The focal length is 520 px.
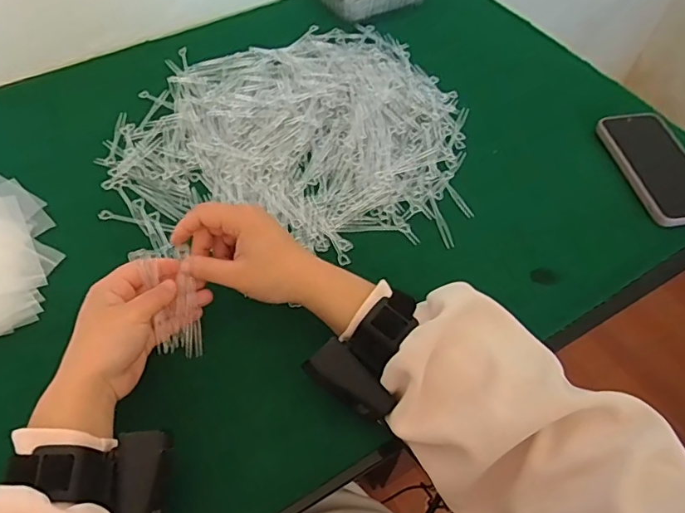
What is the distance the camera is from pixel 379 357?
1.255ft

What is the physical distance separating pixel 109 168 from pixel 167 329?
0.22 metres

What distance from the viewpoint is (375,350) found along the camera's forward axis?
384 millimetres

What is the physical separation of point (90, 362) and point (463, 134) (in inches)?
18.20

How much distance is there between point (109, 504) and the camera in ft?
1.01

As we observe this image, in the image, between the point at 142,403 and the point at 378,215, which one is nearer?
the point at 142,403

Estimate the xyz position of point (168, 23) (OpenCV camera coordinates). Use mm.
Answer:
(-222, -287, 687)

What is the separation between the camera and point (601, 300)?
19.57 inches

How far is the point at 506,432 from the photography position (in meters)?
0.35

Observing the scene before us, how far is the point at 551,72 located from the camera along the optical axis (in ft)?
2.24

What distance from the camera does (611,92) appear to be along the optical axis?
2.240 feet

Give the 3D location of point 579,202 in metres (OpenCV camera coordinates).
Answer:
(0.239, -0.050, 0.549)

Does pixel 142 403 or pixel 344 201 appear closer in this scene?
pixel 142 403

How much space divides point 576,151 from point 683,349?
39.90 inches

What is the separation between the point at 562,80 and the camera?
26.56 inches

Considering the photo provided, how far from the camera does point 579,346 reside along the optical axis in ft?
4.32

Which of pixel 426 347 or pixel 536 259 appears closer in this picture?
pixel 426 347

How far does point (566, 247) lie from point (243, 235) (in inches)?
12.35

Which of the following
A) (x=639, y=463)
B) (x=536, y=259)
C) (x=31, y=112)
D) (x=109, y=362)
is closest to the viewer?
(x=639, y=463)

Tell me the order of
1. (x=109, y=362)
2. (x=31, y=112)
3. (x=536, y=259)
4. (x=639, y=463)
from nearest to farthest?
1. (x=639, y=463)
2. (x=109, y=362)
3. (x=536, y=259)
4. (x=31, y=112)

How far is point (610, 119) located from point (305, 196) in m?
0.36

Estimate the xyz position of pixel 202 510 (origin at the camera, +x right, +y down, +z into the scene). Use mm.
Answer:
(-111, 201, 378)

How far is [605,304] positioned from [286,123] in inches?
14.99
